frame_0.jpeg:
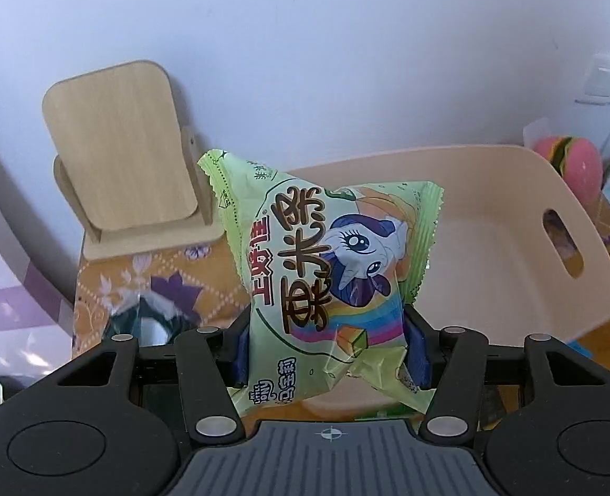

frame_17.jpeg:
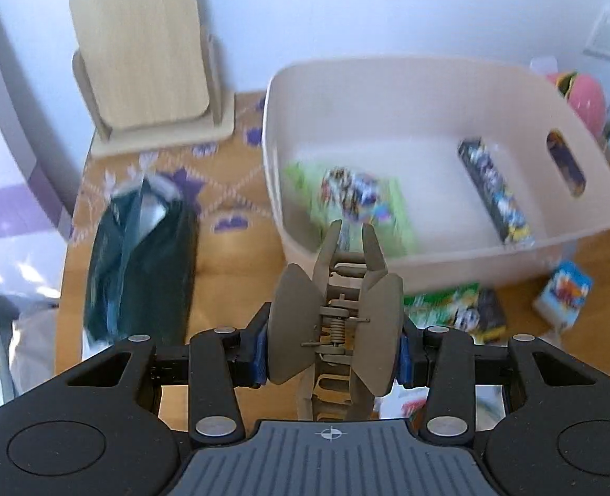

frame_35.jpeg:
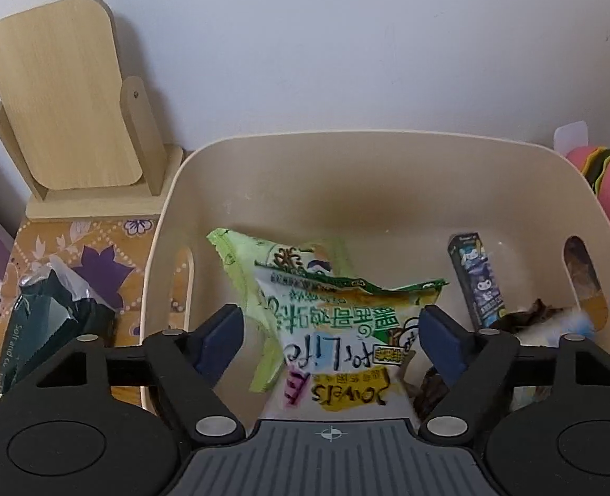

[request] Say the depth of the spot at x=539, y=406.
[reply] 6.0 cm.
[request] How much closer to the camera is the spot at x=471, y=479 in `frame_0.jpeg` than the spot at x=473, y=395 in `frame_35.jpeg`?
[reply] 2.1 cm.
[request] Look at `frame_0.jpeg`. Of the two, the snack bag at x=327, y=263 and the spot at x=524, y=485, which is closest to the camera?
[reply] The spot at x=524, y=485.
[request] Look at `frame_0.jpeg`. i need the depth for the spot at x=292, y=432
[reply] 6.3 cm.
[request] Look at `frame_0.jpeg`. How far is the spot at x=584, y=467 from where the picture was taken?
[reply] 4.3 cm.
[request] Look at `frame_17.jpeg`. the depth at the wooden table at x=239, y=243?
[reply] 37.1 cm.
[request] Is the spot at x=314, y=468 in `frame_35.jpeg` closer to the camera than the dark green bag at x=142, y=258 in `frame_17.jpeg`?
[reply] Yes.
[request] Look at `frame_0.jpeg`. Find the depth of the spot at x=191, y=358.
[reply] 8.9 cm.
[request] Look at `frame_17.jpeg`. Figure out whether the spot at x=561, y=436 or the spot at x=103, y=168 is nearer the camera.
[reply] The spot at x=561, y=436.
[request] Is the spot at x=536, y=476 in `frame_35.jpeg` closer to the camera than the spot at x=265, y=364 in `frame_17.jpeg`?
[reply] Yes.
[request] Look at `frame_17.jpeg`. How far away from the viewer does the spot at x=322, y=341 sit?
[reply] 12.0 cm.
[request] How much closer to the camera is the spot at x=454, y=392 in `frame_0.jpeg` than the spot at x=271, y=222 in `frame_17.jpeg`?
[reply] 30.9 cm.
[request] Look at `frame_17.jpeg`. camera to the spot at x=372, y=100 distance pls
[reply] 36.9 cm.
